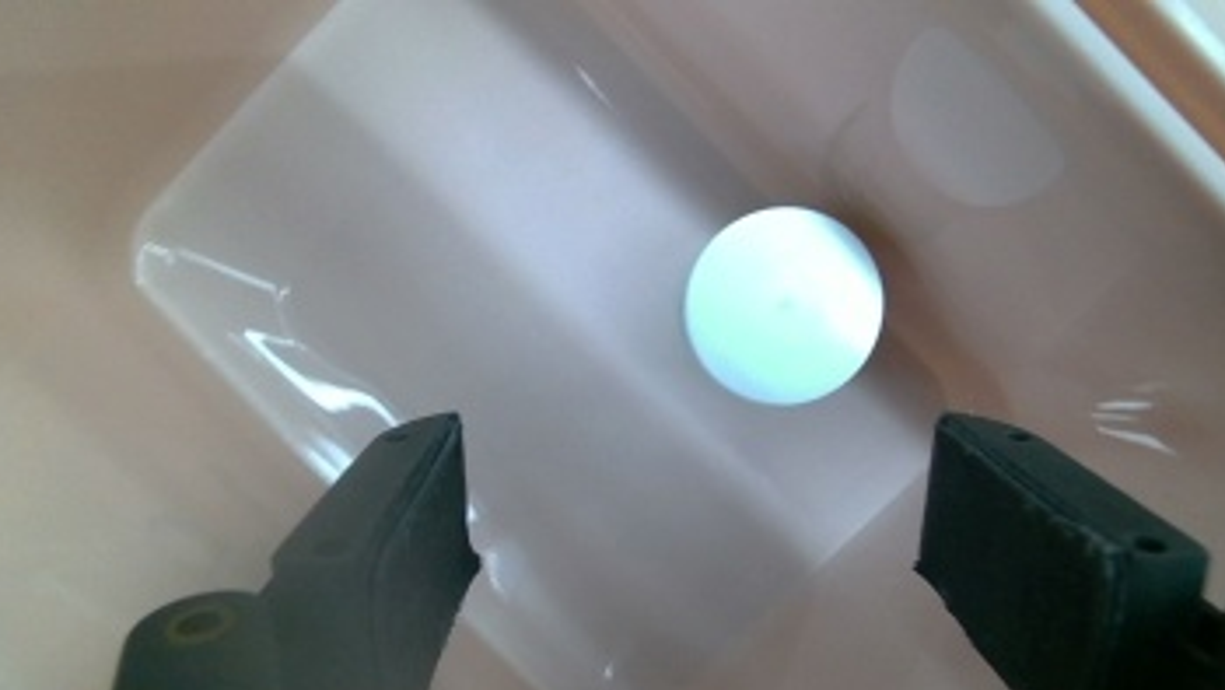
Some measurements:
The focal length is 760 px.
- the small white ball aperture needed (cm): 4.0
